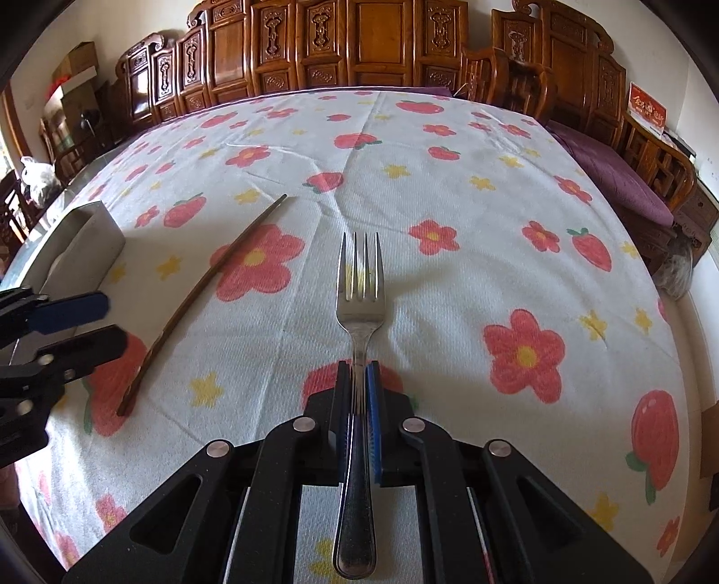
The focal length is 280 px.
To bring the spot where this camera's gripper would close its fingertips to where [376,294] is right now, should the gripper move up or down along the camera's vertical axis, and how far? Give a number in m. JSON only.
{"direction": "up", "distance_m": 0.042}

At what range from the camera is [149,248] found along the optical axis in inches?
7.74

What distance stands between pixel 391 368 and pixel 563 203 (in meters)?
0.248

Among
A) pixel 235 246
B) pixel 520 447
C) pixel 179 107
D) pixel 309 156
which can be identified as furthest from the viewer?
pixel 179 107

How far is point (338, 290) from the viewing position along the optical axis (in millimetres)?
154

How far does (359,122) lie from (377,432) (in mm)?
368

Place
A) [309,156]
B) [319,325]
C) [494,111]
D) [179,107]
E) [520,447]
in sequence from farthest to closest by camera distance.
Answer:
[179,107]
[494,111]
[309,156]
[319,325]
[520,447]

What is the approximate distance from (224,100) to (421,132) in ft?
4.140

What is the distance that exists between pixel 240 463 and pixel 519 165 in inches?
13.93

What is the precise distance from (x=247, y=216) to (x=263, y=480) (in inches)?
7.90

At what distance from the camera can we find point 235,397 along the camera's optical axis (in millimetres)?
125

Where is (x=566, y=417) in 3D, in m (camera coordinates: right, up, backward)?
(0.112, -0.061, -0.108)

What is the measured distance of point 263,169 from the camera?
25.0cm

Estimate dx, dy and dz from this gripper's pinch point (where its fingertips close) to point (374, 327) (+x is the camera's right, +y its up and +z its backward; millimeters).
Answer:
(7, 24, -14)

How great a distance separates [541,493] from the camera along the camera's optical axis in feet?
0.146

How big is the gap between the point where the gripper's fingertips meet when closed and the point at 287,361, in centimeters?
3.8

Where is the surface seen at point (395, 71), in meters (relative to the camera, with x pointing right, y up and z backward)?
(0.149, 0.925, -0.810)

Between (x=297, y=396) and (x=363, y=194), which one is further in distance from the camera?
(x=363, y=194)

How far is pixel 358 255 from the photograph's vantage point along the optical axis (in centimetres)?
17.2

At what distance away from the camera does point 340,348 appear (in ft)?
0.455

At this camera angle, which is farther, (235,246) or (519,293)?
(235,246)

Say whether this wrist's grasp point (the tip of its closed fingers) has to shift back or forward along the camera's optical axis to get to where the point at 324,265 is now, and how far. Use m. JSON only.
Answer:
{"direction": "forward", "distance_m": 0.041}

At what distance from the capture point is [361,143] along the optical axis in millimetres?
271

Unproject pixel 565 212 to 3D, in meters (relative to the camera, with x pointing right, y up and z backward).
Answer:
(0.202, 0.088, -0.202)

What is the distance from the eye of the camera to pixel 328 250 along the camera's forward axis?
0.582 feet

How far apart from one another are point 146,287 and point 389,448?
0.206 metres

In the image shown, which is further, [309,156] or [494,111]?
[494,111]
